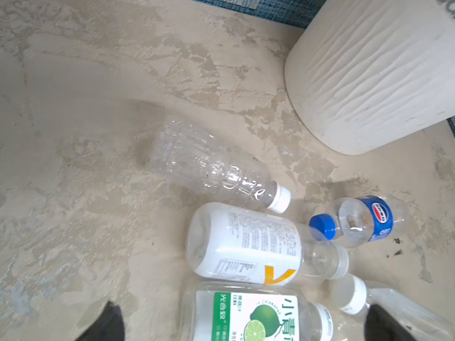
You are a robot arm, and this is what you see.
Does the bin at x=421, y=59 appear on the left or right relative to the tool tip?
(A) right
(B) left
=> A
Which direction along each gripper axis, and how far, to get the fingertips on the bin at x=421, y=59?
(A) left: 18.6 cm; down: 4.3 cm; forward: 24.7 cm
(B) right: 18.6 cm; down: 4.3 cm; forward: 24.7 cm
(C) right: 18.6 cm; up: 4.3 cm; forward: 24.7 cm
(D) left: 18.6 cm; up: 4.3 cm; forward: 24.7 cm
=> C
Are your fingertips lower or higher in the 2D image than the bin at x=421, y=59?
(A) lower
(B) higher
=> A
